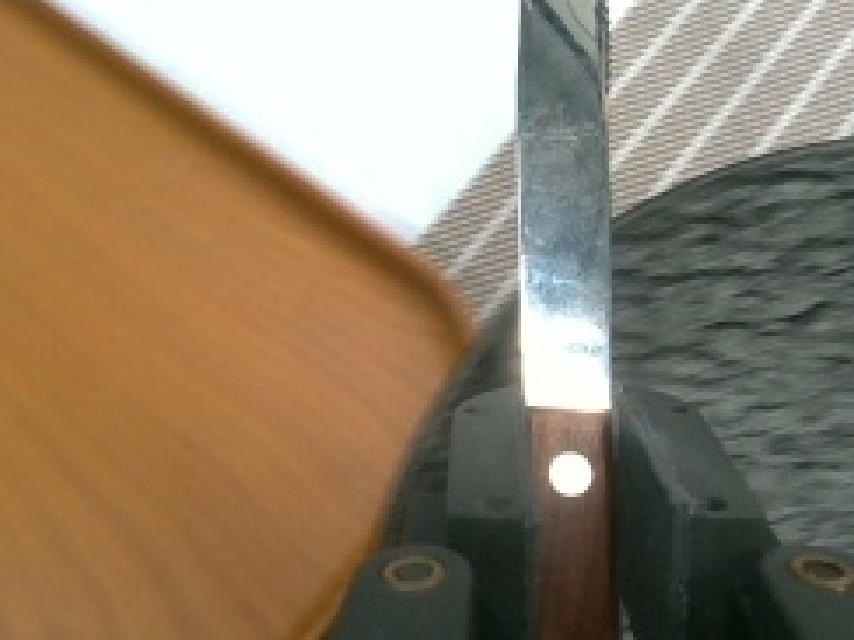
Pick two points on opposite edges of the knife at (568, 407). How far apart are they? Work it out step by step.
True span ≈ 1.0 cm
Edges: (526, 407), (610, 407)
Span in the image = 610 − 526 = 84 px
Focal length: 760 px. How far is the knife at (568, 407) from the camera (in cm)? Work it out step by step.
Distance = focal length × true span / span in the image = 760 × 1.0 / 84 = 9.0 cm
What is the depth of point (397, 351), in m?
0.17
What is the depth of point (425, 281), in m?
0.17
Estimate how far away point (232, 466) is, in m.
0.17
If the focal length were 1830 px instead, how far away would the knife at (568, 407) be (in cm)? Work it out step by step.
Distance = focal length × true span / span in the image = 1830 × 1.0 / 84 = 21.8 cm
